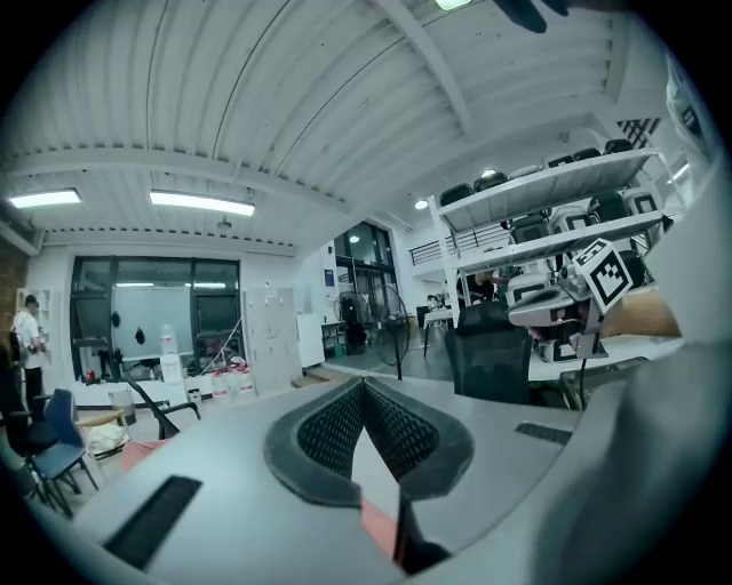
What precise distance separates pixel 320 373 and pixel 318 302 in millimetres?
1716

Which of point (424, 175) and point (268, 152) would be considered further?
point (424, 175)

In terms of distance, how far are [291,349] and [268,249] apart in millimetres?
2085

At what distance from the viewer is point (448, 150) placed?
139.9 cm

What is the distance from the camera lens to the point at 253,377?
2402 millimetres

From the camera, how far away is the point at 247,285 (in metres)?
3.031

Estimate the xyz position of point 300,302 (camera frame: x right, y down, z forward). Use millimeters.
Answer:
(-1345, 189, 3722)

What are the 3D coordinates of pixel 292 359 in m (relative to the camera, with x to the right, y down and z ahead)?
(-1.254, 1.206, 2.937)

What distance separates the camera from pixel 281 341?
2.874 m

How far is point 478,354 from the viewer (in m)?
0.853

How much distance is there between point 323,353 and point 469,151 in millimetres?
3864

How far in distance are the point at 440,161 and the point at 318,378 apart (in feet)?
11.522

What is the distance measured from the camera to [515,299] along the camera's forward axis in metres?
0.966

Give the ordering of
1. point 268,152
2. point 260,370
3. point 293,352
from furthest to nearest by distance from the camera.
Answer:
point 293,352
point 260,370
point 268,152

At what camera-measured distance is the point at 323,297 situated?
4167 millimetres

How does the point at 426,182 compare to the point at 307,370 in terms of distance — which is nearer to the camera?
the point at 426,182

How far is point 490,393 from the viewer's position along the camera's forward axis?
2.453 feet
